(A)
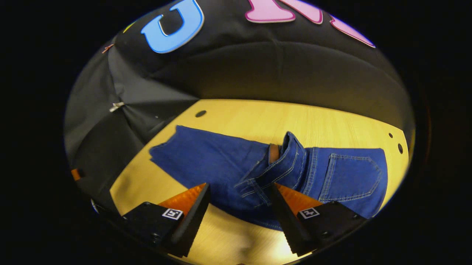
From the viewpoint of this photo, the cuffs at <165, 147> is 34.5 cm away.
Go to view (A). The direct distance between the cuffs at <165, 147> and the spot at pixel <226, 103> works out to 31.9 cm.
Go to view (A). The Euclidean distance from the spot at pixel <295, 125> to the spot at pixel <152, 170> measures 47.0 cm.
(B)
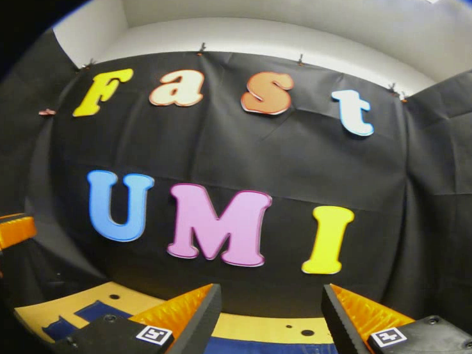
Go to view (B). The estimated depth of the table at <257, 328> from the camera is 55.1 cm.
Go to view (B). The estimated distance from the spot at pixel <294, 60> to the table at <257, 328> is 142.1 cm.
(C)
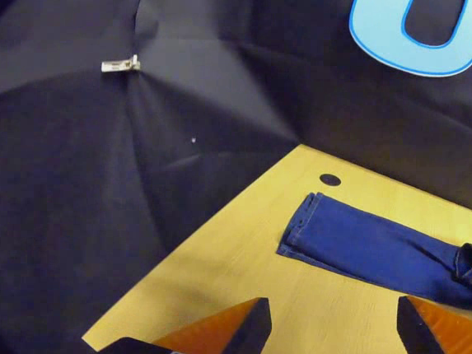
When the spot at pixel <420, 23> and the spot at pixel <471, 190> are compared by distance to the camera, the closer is the spot at pixel <420, 23>.
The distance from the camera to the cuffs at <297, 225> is 43.4 cm.
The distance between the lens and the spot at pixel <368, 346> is 24.1 cm.
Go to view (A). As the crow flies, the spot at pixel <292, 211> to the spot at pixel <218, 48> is 45.6 cm.
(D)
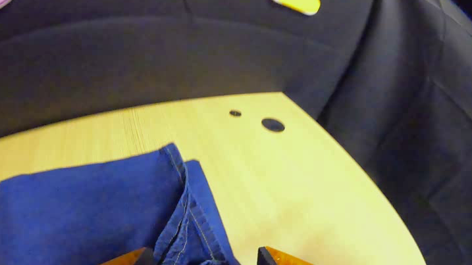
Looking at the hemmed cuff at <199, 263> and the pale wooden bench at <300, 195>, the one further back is the pale wooden bench.
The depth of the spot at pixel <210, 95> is 44.8 cm.
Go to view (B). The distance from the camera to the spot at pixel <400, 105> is 85.8 cm.
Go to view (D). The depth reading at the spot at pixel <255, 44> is 38.0 cm.
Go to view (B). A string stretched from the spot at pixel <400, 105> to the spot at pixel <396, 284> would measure 113.2 cm.
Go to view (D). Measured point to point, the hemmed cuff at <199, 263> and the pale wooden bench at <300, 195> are 18.9 cm apart.
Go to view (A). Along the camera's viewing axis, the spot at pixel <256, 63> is 29.4 cm out.
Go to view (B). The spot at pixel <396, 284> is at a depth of 57.1 cm.
